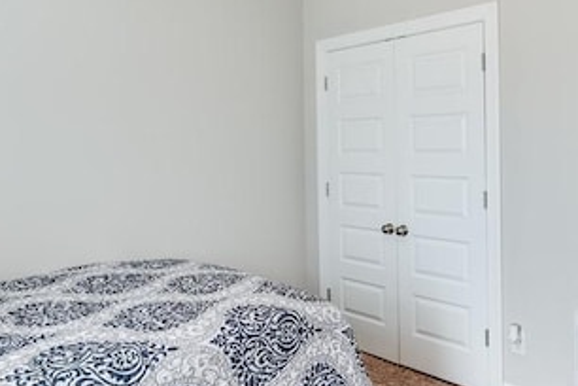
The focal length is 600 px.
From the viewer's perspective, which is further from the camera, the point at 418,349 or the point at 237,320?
the point at 418,349

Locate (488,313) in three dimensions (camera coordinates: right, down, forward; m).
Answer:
(1.05, 0.63, 3.03)

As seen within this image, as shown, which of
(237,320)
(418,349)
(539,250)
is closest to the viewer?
(237,320)

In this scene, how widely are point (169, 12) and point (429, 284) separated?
6.90ft

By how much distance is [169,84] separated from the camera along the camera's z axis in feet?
11.1

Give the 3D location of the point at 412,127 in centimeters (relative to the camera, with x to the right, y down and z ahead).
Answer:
(71, -37, 339)

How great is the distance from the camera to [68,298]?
2.42 metres

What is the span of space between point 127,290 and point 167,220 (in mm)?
880

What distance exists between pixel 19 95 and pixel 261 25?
1.54 metres

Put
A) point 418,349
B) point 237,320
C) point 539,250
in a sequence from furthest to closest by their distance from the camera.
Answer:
point 418,349 → point 539,250 → point 237,320

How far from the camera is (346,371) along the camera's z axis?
2.29m

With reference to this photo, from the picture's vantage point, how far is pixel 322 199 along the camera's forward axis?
13.1 feet

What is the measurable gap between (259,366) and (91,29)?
197 cm

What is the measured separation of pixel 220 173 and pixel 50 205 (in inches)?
39.2

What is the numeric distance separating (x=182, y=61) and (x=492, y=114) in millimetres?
1720

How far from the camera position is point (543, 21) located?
9.13ft

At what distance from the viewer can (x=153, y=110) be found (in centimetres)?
333

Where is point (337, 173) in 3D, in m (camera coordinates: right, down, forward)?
(0.32, -0.12, 3.87)

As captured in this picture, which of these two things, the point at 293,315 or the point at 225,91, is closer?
the point at 293,315

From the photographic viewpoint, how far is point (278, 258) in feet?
12.8

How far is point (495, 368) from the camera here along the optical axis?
2.99 m

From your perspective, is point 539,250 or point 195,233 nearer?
point 539,250

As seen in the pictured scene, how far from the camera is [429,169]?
3304 millimetres
